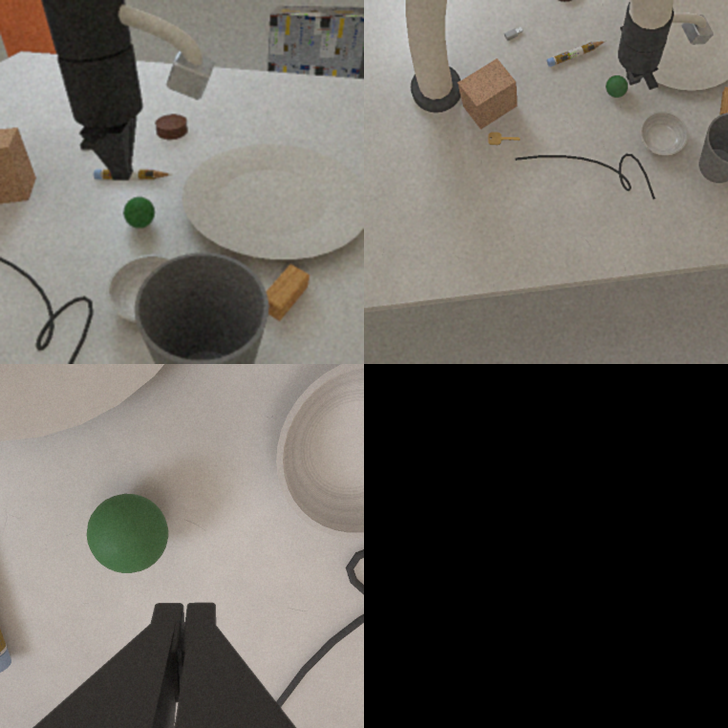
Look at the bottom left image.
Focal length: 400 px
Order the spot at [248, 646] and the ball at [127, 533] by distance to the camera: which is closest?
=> The ball at [127, 533]
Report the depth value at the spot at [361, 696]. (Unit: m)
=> About 0.265 metres
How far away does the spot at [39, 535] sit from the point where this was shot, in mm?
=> About 232 millimetres
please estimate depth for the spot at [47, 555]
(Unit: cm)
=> About 23.7 centimetres
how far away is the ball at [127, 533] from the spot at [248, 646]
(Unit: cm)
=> About 11.8 centimetres
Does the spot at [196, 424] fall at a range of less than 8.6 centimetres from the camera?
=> No
